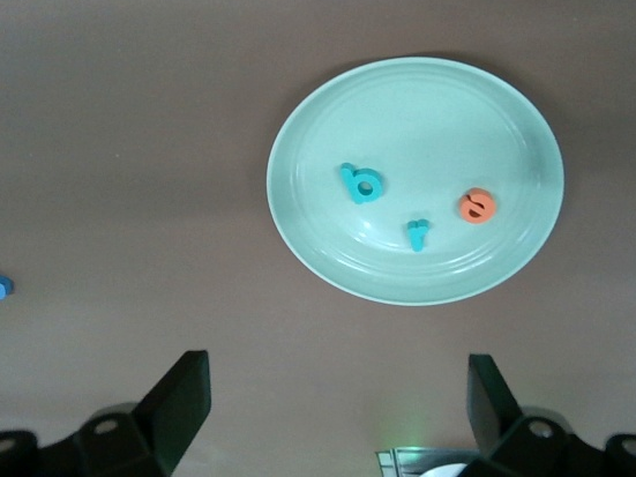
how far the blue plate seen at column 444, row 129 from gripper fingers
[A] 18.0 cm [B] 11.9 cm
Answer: A
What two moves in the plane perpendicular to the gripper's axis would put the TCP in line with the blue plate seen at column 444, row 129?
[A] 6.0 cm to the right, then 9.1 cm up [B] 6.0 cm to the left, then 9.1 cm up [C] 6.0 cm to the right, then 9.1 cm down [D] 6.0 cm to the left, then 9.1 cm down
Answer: A
